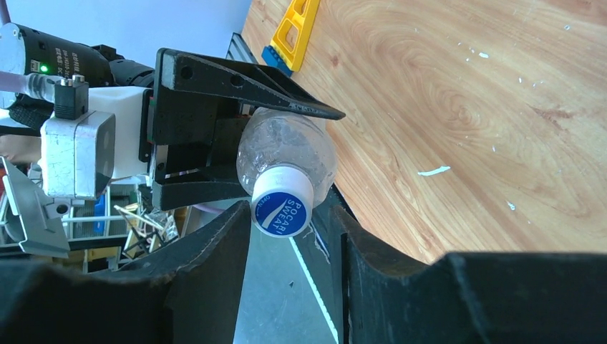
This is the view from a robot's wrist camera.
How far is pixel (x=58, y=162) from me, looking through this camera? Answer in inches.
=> Approximately 6 in.
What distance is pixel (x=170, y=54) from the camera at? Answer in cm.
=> Close to 18 cm.
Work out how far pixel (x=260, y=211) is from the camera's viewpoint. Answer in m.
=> 0.15 m, roughly.
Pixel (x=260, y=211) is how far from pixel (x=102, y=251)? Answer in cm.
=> roughly 485 cm
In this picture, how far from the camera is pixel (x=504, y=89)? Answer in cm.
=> It's 24 cm away.
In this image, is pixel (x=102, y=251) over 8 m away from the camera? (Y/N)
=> N.
